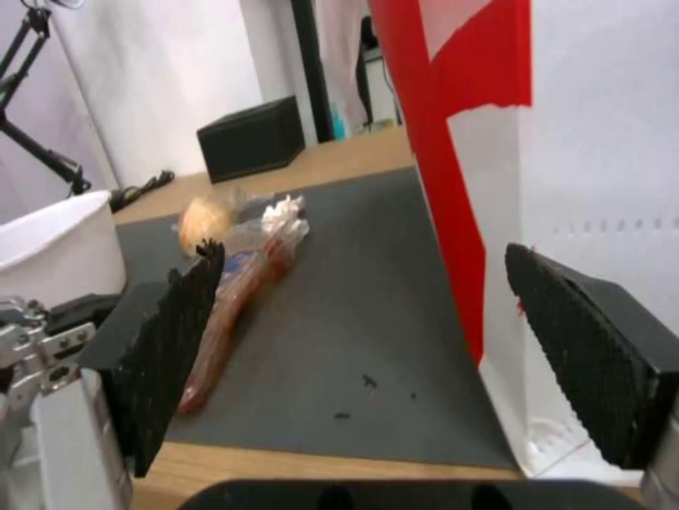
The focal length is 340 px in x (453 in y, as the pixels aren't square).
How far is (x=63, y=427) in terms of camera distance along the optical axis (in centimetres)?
6.2

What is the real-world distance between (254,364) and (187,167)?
80.7cm

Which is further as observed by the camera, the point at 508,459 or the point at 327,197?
the point at 327,197

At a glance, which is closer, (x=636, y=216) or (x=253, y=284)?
(x=636, y=216)

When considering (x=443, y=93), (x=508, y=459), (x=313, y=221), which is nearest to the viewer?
(x=443, y=93)

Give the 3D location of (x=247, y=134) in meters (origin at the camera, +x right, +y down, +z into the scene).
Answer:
(-0.200, -0.193, 0.731)

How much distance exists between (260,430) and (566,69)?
23.3 centimetres

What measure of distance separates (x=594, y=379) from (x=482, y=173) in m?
0.080

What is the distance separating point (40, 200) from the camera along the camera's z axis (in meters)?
1.130

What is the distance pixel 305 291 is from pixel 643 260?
279 mm

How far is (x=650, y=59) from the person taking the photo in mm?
108

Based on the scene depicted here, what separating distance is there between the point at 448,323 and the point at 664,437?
0.665ft

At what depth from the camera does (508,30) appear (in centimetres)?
12.1

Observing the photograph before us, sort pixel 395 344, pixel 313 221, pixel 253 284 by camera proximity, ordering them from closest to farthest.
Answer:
pixel 395 344, pixel 253 284, pixel 313 221

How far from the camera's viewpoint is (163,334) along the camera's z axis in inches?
3.42

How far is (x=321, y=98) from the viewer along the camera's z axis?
931mm

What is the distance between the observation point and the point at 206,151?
0.773 meters

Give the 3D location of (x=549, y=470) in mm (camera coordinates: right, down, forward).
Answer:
(97, 75, 159)

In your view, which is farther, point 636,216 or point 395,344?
point 395,344

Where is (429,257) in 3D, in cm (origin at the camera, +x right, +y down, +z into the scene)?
(8.9, 0.2, 34.6)

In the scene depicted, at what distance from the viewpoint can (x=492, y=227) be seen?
150 mm

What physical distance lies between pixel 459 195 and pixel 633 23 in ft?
0.246

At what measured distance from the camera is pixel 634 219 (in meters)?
0.121
